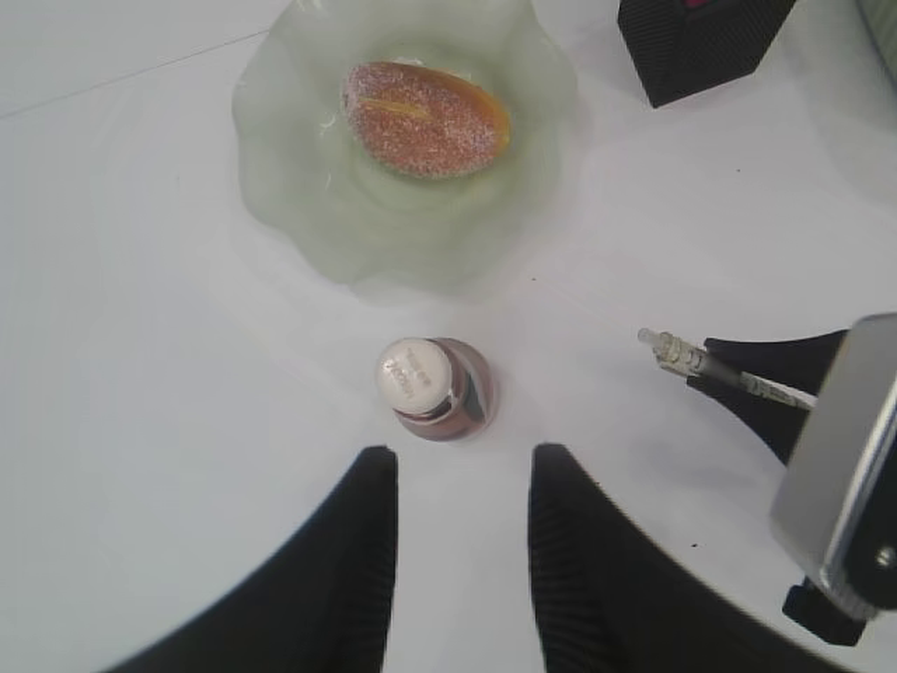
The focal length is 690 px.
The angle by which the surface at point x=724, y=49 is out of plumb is 1 degree.
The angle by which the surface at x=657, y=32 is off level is 88 degrees.
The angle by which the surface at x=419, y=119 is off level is 31 degrees.
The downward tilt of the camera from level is 79 degrees.
